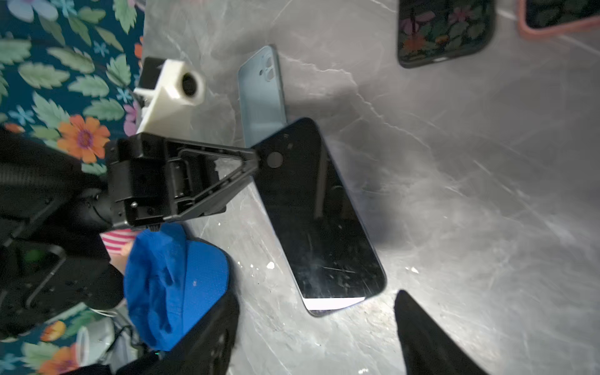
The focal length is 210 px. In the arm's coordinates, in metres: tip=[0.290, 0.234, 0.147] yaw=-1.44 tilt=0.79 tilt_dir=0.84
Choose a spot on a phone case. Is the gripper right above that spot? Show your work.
Phone case: pixel (259, 100)
Where the gripper would land: (363, 264)
Gap right in the picture: about -0.172 m
Gap up in the picture: about 0.185 m
Picture right, in the arm's axes = (cos(yaw), sin(yaw)) = (cos(-1.44), sin(-1.44)) = (0.130, -0.991)
Picture up, in the arm's axes = (-sin(yaw), cos(yaw)) = (0.991, 0.130)
Move = gap right * picture right + gap up * picture up = -0.172 * (0.130, -0.991) + 0.185 * (0.991, 0.130) = (0.161, 0.195) m
New position = tip + move = (0.290, 0.234) + (0.161, 0.195) = (0.451, 0.429) m
Length of the move = sqrt(0.161^2 + 0.195^2) = 0.253 m
Lined up (within 0.02 m)? 0.253 >= 0.02, so no
